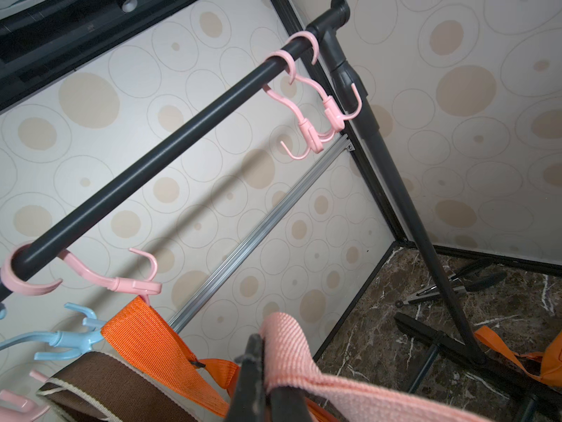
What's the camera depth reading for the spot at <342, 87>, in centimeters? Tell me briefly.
The depth of the spot at <342, 87> is 29.5 centimeters.
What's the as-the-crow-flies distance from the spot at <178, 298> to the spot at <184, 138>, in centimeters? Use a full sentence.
Going straight from the spot at <178, 298> to the spot at <184, 138> covers 48.0 centimeters.
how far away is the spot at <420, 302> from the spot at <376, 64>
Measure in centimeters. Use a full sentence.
The vector from the spot at <376, 64> to the spot at <420, 302> has a length of 61.9 centimeters.
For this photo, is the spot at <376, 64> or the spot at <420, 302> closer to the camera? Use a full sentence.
Looking at the spot at <376, 64> and the spot at <420, 302>, the camera sits closer to the spot at <376, 64>.
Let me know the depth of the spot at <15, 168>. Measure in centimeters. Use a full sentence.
The spot at <15, 168> appears at a camera distance of 40.9 centimeters.
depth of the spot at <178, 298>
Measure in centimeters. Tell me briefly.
The scene depth at the spot at <178, 298> is 57.4 centimeters.
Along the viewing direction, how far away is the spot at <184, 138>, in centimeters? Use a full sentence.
Seen from the camera, the spot at <184, 138> lies at a depth of 21.2 centimeters.
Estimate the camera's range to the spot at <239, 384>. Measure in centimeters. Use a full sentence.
Looking through the camera, the spot at <239, 384> is about 6.6 centimeters away.
